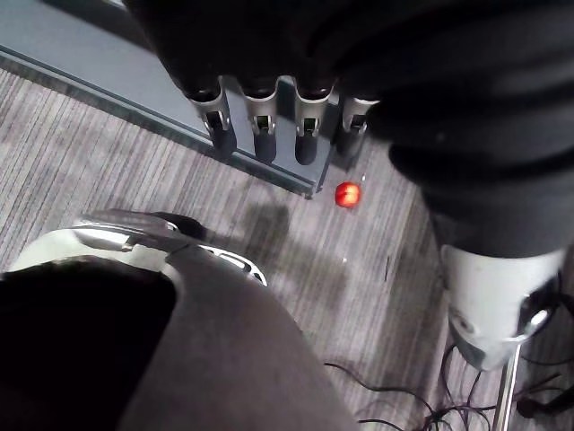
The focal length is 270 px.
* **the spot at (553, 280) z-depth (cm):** 8.6
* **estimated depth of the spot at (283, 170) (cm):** 48.1
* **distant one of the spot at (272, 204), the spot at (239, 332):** spot at (272, 204)
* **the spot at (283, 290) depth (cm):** 60.3
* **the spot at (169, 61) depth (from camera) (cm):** 8.1
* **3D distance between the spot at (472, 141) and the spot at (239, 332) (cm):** 9.7
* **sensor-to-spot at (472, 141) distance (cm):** 5.9
